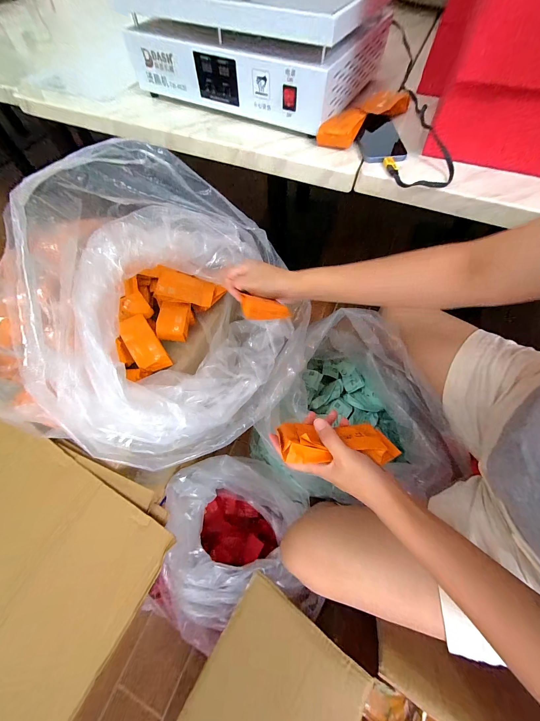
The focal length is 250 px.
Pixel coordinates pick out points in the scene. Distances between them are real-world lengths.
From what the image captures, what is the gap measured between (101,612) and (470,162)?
0.989 m

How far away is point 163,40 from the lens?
0.458 metres

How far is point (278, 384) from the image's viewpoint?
51.1cm

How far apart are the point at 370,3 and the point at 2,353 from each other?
80.1 centimetres

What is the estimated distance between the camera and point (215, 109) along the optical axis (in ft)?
1.646

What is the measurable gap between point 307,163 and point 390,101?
8.95 inches

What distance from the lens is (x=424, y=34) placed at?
30.33 inches

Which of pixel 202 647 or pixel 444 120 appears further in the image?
pixel 202 647

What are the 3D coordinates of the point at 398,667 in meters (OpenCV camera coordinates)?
(0.207, 0.496, 0.410)

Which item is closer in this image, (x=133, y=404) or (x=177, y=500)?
(x=133, y=404)

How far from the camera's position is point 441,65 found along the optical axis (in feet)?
1.686

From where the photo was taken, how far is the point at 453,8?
0.464 meters

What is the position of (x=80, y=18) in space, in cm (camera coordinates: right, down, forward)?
(-77.2, -138.7, 103.1)

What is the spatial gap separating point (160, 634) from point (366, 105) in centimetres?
141.9

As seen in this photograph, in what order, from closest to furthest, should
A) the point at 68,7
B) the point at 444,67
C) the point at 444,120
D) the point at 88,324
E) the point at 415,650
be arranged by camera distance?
the point at 88,324 < the point at 444,120 < the point at 415,650 < the point at 444,67 < the point at 68,7

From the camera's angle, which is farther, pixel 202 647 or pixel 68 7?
pixel 68 7

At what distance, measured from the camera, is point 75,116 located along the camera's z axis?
54.2cm

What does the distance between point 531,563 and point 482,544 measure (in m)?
0.046

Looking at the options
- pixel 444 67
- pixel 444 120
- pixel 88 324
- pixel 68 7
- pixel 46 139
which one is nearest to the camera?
pixel 88 324

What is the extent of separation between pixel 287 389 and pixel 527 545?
0.382 metres

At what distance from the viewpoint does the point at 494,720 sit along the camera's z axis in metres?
0.394

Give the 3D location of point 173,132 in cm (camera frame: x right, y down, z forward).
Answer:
(-18.6, -43.8, 48.8)

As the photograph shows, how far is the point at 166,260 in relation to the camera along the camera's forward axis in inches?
16.98
